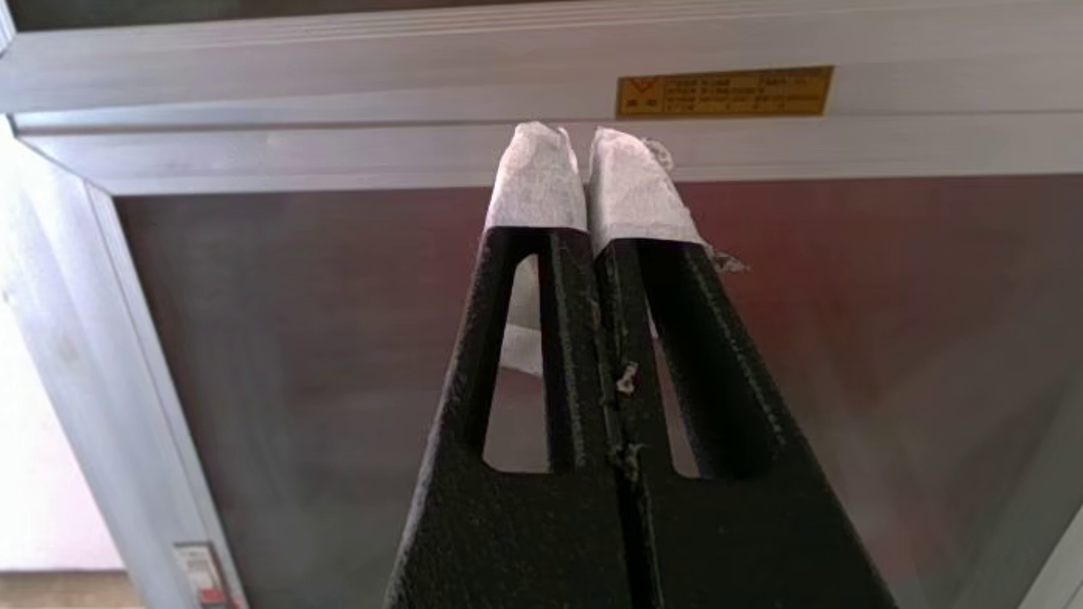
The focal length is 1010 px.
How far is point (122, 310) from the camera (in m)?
0.51
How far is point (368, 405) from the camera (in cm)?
55.9
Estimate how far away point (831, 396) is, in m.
0.56
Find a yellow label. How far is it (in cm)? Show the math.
Pixel: (785, 92)
Endpoints: (616, 101), (829, 90)
Span in pixels = sqrt((829 - 616)**2 + (101 - 90)**2) = 213 px
Physical span ~ 9.0 cm
Distance from the camera = focal length * physical span / span in pixels = 1010 * 9.0 / 213 = 42.7 cm
